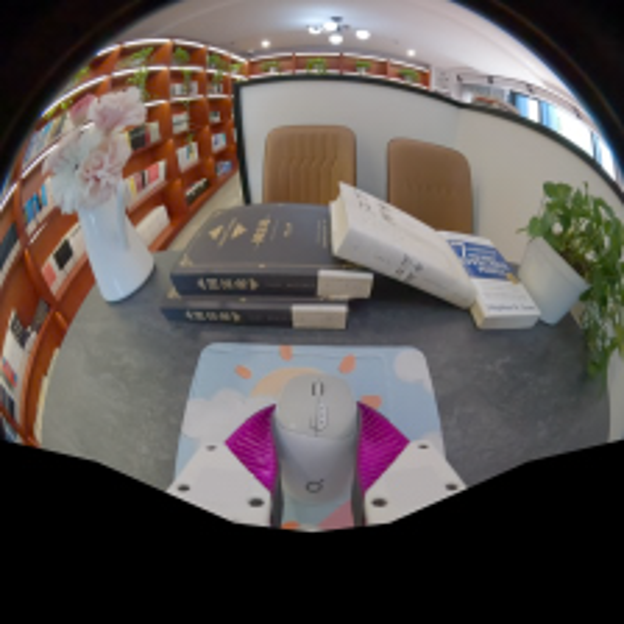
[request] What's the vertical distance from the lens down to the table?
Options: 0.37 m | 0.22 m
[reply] 0.22 m
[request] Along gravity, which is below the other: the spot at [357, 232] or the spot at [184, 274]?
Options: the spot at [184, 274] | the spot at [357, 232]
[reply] the spot at [184, 274]
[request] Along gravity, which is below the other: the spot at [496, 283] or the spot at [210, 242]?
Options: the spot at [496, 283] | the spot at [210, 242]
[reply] the spot at [496, 283]
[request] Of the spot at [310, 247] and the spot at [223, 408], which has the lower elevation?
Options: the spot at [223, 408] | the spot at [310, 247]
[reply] the spot at [223, 408]
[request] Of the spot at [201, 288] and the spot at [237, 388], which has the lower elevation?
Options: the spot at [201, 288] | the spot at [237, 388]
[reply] the spot at [237, 388]
